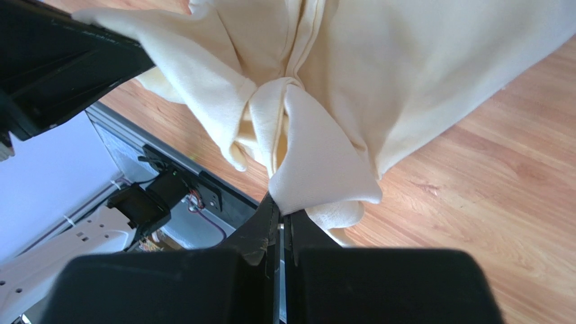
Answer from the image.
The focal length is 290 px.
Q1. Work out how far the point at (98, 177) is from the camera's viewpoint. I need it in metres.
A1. 0.797 metres

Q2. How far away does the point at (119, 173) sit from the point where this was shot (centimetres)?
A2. 83.2 centimetres

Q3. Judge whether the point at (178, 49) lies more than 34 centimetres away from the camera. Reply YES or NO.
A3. NO

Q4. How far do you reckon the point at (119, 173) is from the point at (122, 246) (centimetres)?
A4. 45.8 centimetres

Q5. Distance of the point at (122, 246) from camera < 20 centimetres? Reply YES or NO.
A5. NO

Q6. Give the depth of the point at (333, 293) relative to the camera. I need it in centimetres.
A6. 3.1 centimetres

